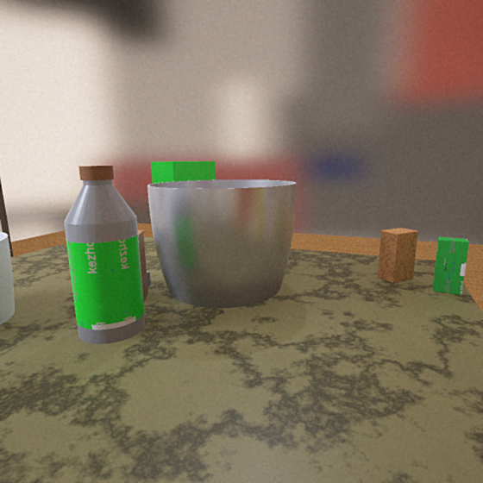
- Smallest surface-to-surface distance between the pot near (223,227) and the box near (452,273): 18 cm
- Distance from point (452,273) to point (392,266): 7 cm
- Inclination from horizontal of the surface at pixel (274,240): 84°
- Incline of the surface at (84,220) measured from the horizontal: 60°
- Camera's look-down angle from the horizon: 13°
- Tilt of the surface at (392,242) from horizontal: 90°
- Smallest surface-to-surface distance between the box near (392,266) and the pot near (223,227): 13 cm
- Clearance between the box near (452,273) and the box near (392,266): 3 cm
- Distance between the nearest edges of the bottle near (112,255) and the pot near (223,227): 4 cm
